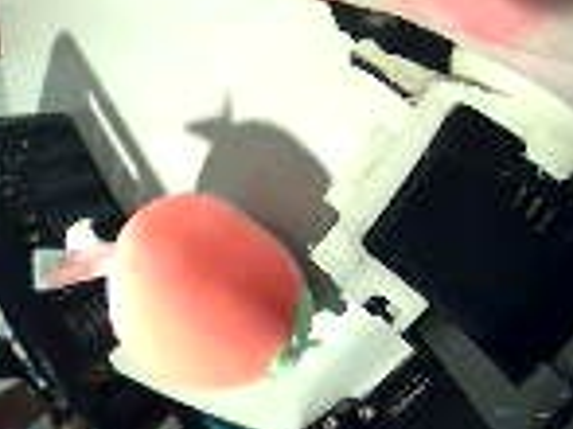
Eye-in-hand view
- closest to lens, pixel (x=356, y=95) or pixel (x=294, y=185): Pixel (x=356, y=95)
- point-to-point distance pixel (x=356, y=95)–pixel (x=48, y=9): 39.0 centimetres
- pixel (x=259, y=83) range from camera: 15.8 centimetres
- d(pixel (x=267, y=294), pixel (x=294, y=185)): 6.9 centimetres
- camera range to pixel (x=255, y=91): 16.1 centimetres
- pixel (x=259, y=83) to pixel (x=255, y=91) dist: 0.5 centimetres
- pixel (x=267, y=294) observed depth: 13.2 centimetres
- depth to pixel (x=48, y=9): 23.5 centimetres
